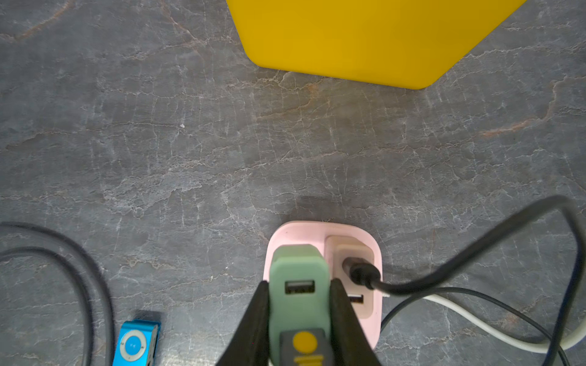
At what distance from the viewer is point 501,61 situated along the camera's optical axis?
0.229m

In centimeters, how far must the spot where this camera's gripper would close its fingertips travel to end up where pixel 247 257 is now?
11.6

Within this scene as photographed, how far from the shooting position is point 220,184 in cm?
20.9

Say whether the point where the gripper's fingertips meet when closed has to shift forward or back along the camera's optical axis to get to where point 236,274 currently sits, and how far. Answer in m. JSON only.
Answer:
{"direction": "forward", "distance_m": 0.101}

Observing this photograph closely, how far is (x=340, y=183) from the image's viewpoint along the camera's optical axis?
0.687 feet

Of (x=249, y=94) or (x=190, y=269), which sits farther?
(x=249, y=94)

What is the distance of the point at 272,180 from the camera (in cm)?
21.0

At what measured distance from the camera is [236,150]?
214 millimetres

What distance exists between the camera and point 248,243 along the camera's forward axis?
201mm

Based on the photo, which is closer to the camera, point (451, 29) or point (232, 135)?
point (451, 29)

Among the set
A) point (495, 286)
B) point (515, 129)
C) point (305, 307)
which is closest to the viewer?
point (305, 307)

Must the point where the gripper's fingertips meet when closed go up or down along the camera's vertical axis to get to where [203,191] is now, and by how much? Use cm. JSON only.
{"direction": "up", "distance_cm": 3.8}

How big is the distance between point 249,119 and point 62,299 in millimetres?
238

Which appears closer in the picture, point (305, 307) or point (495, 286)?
point (305, 307)

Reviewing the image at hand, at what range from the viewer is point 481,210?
0.675 feet

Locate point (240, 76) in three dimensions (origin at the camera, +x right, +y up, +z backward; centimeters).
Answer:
(-6.2, 10.4, -22.7)

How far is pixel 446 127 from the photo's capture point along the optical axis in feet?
0.715

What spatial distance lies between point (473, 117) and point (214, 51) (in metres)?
0.291

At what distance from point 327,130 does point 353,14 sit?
94 mm

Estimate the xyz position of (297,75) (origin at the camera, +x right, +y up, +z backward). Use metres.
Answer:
(0.000, 0.105, -0.227)

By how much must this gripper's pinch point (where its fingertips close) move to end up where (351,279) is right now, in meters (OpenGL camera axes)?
(0.033, -0.007, -0.030)

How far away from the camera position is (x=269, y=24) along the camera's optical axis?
16.7 centimetres

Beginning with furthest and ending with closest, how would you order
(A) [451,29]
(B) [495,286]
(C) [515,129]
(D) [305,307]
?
(C) [515,129]
(B) [495,286]
(A) [451,29]
(D) [305,307]

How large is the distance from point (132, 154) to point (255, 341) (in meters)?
0.227

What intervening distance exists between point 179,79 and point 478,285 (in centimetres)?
36.1

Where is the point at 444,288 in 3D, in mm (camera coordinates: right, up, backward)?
(139, -98, -194)

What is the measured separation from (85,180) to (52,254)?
70mm
